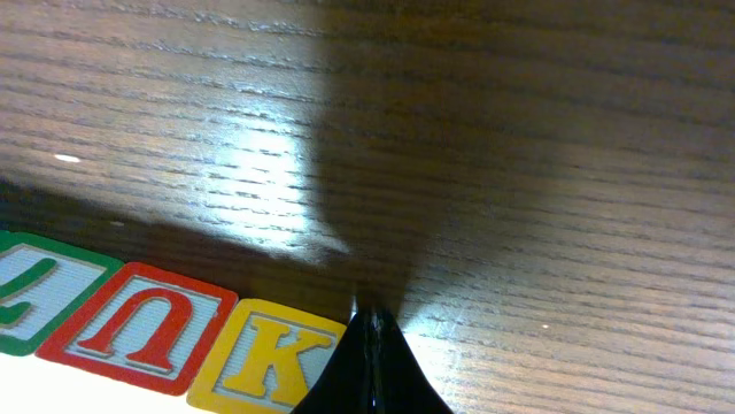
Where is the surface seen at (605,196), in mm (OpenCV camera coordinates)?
(47, -2, 72)

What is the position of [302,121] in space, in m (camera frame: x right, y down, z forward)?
(-0.012, -0.016, 0.073)

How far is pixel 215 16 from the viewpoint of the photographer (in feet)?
0.213

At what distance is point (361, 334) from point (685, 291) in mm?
71

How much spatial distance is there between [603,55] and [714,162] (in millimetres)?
30

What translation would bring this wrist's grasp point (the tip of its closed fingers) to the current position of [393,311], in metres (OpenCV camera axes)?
(0.007, -0.008, -0.002)

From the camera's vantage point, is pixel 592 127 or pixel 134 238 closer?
pixel 592 127

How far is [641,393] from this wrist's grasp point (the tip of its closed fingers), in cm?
7.4

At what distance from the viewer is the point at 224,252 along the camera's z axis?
0.090 m

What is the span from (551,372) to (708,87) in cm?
7.3

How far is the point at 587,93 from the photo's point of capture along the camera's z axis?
0.064 meters

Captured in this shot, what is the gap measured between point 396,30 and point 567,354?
3.42 inches

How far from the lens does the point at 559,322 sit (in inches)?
3.50

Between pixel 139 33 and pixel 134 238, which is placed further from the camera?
pixel 134 238

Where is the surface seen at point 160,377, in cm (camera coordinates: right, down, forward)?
(-4.3, 3.6, 7.8)

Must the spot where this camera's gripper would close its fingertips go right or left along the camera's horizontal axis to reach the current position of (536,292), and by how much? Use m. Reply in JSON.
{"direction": "right", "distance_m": 0.040}

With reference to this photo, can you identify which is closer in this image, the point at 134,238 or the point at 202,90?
the point at 202,90

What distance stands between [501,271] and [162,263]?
83 millimetres

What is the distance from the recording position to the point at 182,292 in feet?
0.304

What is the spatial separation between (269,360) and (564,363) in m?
0.074

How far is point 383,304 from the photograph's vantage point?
92mm

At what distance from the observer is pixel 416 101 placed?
68 mm

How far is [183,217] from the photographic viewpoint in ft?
0.285

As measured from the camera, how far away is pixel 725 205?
0.071 m
